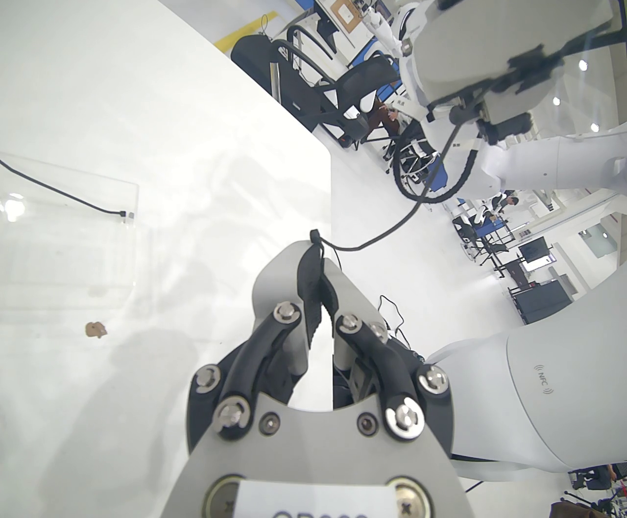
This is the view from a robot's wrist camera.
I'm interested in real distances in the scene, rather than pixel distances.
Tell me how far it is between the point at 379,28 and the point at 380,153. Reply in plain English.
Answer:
Between the point at 379,28 and the point at 380,153, the distance is 2041 mm.
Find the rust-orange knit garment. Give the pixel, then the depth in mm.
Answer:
I'd need a view that shows the rust-orange knit garment, and this one doesn't.
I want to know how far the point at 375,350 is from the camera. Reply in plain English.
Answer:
The camera is separated from the point at 375,350 by 77 mm.
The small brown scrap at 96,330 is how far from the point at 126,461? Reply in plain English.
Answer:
The distance of the point at 126,461 from the small brown scrap at 96,330 is about 91 mm.
